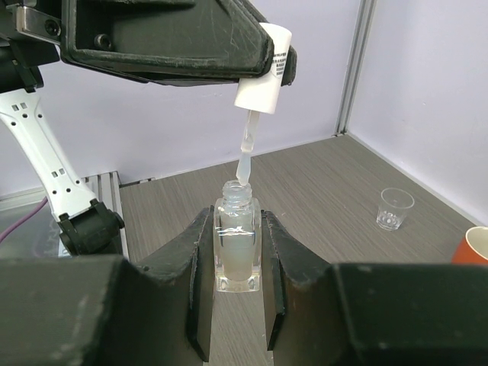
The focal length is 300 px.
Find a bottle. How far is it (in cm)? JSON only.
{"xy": [238, 211], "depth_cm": 12.5}
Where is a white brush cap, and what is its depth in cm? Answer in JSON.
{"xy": [258, 93], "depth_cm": 11.1}
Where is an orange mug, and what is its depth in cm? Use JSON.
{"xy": [471, 252], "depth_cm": 46.5}
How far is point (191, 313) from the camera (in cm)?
7.6
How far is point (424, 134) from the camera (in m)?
0.746
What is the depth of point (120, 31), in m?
0.125
